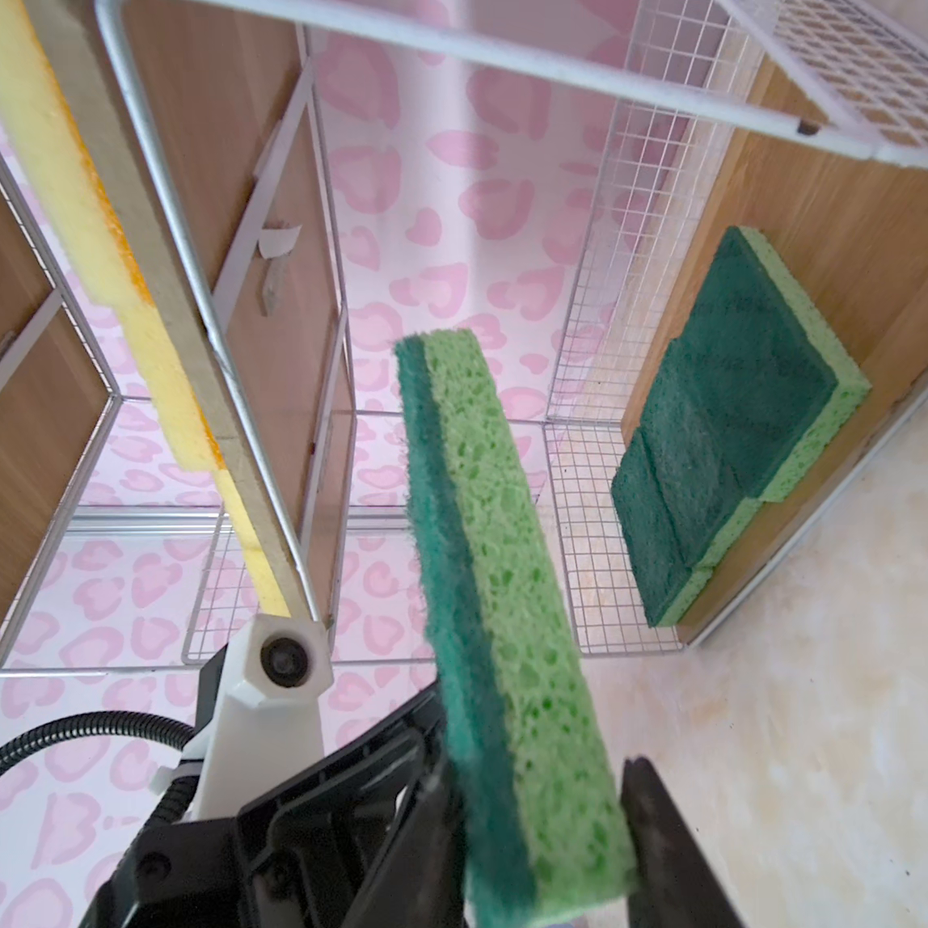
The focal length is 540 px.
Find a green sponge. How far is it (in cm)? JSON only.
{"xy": [553, 859], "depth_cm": 7.6}
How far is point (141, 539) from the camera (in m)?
0.84
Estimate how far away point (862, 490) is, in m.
0.23
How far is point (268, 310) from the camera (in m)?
0.21
